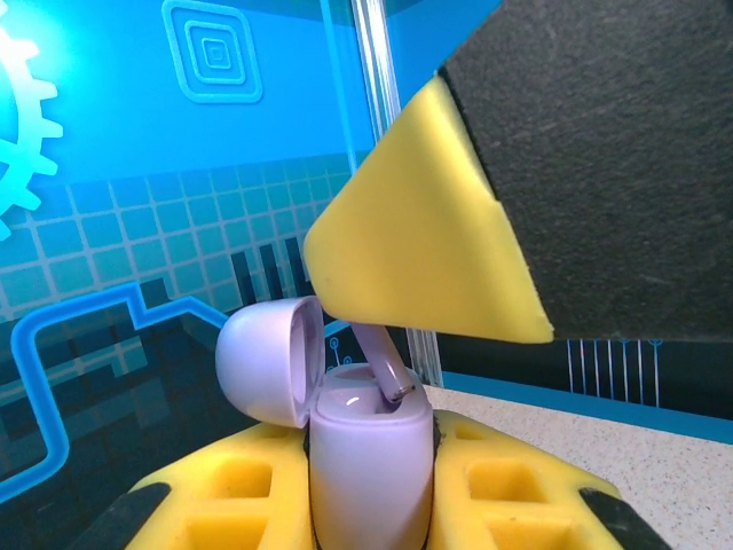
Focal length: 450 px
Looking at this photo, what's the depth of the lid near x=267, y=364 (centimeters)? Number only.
7.4
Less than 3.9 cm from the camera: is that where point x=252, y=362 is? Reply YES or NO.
NO
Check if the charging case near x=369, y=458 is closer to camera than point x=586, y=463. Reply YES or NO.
YES
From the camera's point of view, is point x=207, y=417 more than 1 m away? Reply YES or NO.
NO
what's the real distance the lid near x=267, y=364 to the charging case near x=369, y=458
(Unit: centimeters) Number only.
2.2
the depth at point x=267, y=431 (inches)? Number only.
3.2
